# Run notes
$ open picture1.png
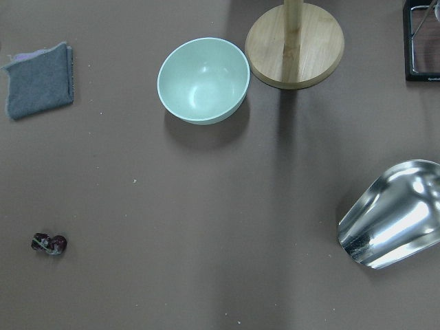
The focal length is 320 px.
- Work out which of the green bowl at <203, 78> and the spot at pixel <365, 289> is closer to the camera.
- the spot at pixel <365, 289>
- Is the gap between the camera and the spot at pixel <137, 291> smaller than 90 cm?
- yes
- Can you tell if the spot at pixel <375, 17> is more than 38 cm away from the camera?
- yes
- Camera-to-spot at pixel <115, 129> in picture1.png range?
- approximately 51.9 cm
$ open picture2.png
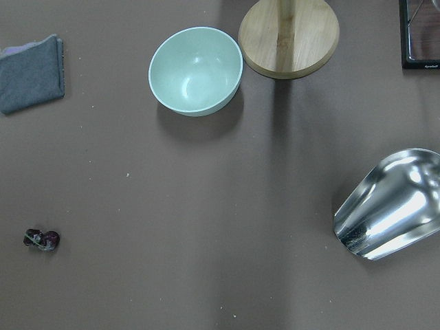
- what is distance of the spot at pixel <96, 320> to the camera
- approximately 43.0 cm
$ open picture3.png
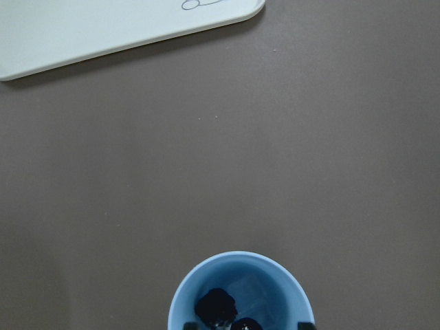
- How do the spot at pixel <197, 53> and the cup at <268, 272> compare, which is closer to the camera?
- the cup at <268, 272>
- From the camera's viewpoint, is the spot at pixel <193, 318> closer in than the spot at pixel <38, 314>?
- yes
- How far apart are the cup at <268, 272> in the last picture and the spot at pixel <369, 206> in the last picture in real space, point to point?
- approximately 11.6 cm
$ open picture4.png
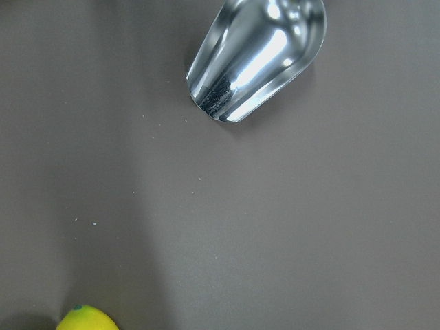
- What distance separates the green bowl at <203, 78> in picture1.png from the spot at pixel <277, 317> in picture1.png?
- approximately 35.7 cm
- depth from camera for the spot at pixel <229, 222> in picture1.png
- approximately 44.4 cm
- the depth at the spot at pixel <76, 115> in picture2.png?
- approximately 52.5 cm
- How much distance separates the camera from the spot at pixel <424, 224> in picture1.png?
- approximately 37.8 cm
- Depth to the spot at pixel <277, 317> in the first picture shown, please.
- approximately 39.9 cm
